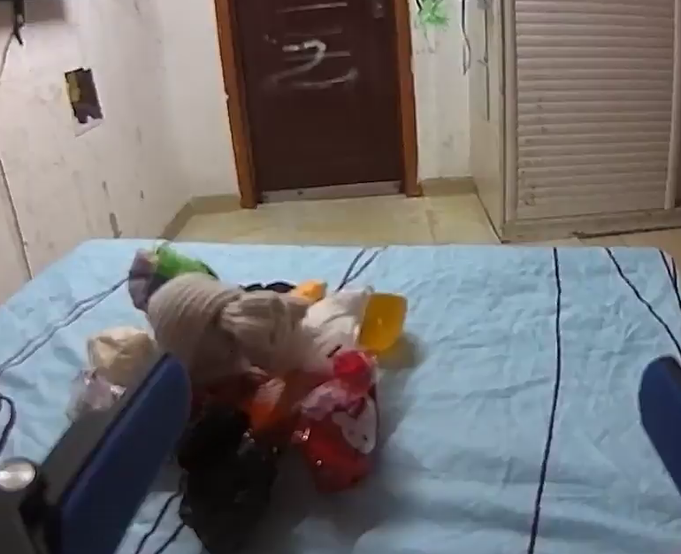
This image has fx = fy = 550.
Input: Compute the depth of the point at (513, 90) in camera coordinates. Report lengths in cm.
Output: 181.6cm.
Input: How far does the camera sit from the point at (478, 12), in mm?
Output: 1894mm.
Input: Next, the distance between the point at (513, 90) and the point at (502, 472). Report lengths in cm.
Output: 183.0cm.
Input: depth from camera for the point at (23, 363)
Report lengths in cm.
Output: 36.3cm.
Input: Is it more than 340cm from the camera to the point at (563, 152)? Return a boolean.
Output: False
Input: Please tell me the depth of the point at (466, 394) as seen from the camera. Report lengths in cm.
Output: 30.2cm.
